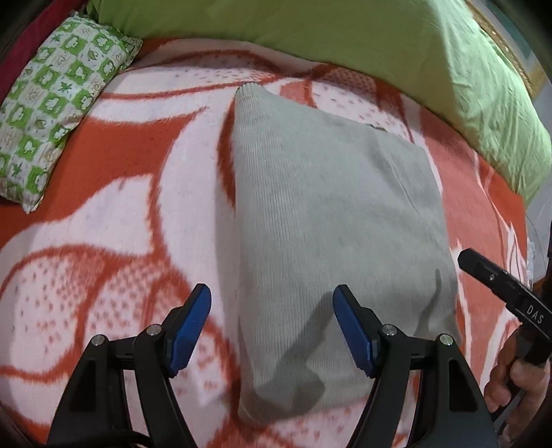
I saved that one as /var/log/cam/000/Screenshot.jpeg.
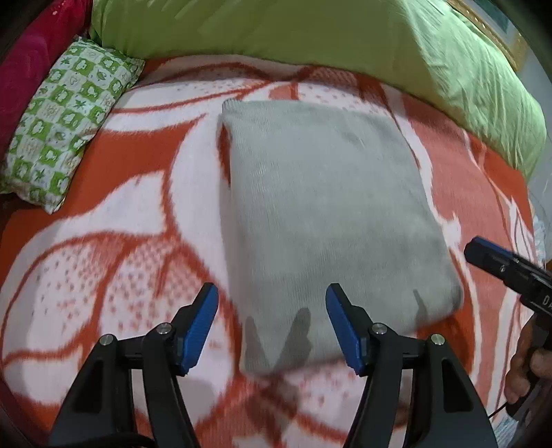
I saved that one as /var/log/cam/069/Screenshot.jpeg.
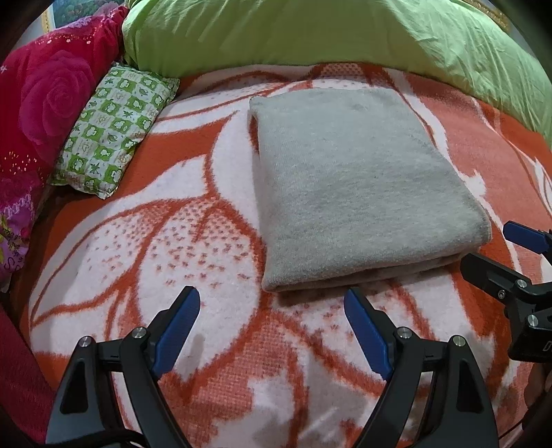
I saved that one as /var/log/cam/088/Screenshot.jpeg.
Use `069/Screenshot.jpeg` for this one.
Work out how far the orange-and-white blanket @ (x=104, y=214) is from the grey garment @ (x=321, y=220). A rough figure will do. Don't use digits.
two hundred fifty-seven millimetres
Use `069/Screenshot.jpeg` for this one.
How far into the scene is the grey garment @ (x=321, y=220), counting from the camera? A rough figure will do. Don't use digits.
one hundred sixty-seven millimetres
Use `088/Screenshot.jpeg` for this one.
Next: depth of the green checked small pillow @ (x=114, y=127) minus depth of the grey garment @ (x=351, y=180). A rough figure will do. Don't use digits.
one hundred thirty-six millimetres
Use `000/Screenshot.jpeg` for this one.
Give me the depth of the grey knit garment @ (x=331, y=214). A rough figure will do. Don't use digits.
one hundred fifty-six millimetres
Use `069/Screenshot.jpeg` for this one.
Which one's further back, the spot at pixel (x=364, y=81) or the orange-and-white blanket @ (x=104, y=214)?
the spot at pixel (x=364, y=81)
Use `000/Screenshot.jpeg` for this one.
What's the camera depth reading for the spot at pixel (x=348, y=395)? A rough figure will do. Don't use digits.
one hundred fifteen millimetres
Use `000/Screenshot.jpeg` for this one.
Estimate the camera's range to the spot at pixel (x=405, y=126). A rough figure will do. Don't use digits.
three hundred five millimetres
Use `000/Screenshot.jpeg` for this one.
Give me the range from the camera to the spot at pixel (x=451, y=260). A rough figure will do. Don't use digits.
one hundred sixty-eight millimetres
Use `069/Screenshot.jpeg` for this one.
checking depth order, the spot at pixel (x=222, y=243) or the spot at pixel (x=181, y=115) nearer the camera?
the spot at pixel (x=222, y=243)
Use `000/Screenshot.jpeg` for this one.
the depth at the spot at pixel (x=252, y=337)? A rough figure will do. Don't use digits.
one hundred twenty-eight millimetres
